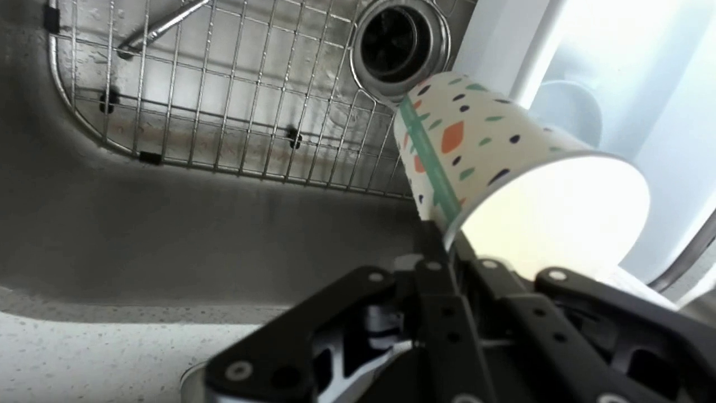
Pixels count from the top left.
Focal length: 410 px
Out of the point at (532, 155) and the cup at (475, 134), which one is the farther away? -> The cup at (475, 134)
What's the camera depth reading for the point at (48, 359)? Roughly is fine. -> Roughly 0.26 meters
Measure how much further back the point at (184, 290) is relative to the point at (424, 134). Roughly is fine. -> Roughly 0.13 meters
